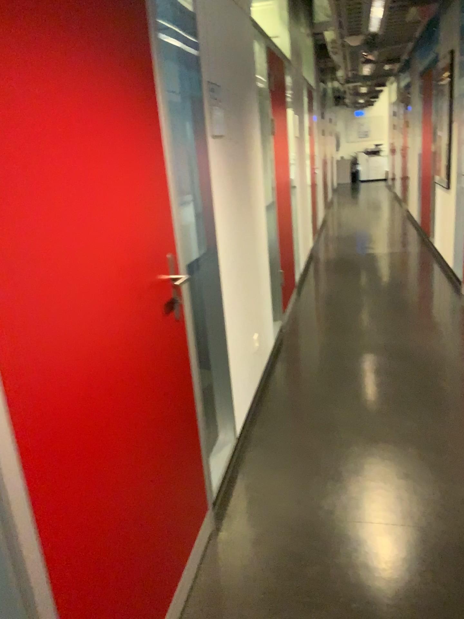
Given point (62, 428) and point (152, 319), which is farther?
point (152, 319)

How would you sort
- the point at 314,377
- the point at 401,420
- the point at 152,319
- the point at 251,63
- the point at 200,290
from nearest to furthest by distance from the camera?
the point at 152,319
the point at 200,290
the point at 401,420
the point at 251,63
the point at 314,377

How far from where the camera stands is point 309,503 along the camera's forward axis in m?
2.16

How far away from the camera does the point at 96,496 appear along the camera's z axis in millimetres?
1161

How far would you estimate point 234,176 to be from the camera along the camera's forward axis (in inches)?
100

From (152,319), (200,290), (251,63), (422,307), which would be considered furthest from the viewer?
(422,307)

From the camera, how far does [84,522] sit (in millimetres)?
1108

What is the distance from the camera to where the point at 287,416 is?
9.41 ft

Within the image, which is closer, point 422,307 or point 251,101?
point 251,101

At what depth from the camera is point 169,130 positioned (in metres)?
1.89

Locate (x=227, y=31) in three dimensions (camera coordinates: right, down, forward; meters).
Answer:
(-0.02, -1.27, 2.42)

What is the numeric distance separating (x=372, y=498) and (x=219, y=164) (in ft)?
5.18

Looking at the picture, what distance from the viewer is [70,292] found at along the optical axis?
1.07 meters

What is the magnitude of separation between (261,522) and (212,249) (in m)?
1.14

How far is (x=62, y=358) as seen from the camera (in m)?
1.05

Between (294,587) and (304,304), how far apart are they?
3236 millimetres

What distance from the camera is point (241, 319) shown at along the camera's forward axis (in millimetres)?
2643

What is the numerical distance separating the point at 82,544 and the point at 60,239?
646 millimetres

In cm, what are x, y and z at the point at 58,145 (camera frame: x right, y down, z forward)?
(-35, -32, 104)

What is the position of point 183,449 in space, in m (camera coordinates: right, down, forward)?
(-0.16, 0.49, 1.73)

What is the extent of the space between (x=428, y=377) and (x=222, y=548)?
1.84m

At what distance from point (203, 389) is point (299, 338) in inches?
82.0

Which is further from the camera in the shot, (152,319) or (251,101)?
(251,101)
